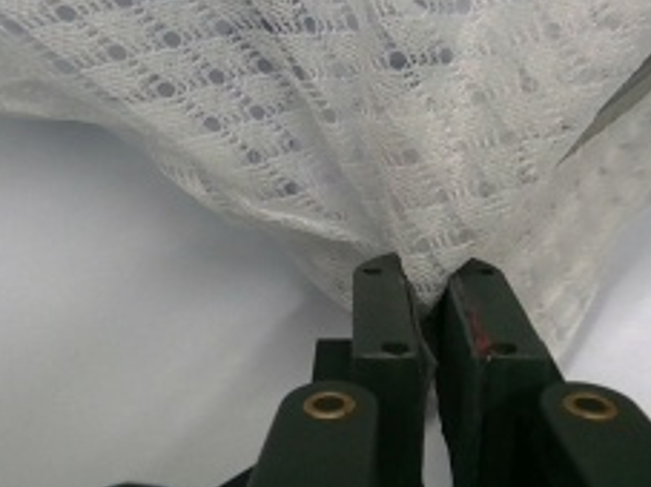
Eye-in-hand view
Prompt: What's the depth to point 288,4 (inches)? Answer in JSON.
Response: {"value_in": 3.7}

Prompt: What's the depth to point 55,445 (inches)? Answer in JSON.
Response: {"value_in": 4.6}

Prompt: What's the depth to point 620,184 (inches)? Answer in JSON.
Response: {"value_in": 4.2}

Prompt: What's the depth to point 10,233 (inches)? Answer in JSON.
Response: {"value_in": 5.2}

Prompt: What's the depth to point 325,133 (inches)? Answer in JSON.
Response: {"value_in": 3.8}

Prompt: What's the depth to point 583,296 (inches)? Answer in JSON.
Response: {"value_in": 4.0}

